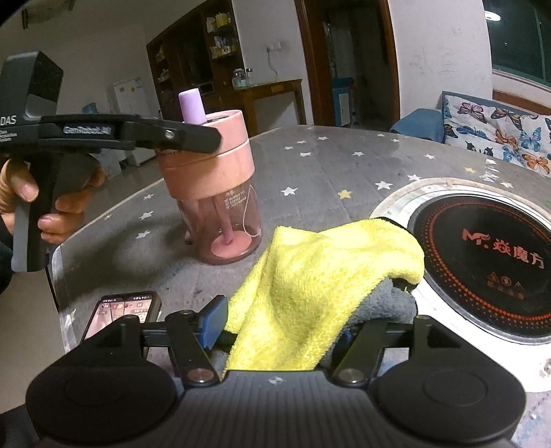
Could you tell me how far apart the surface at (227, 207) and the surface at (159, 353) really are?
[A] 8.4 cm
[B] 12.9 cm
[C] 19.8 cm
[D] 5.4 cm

B

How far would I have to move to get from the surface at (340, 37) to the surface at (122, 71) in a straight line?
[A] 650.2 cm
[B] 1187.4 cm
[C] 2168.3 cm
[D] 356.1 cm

D

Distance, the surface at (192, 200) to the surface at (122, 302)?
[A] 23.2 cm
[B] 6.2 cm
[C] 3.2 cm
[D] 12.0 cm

D

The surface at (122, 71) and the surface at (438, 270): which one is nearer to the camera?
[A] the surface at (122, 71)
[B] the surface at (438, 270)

B

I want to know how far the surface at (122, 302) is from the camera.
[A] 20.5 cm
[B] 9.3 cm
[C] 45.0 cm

A

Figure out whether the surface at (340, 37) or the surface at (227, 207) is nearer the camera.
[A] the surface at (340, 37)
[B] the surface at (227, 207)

B

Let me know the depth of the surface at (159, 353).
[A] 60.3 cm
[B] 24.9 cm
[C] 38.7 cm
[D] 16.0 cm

D

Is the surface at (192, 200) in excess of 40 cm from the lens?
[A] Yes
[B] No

B

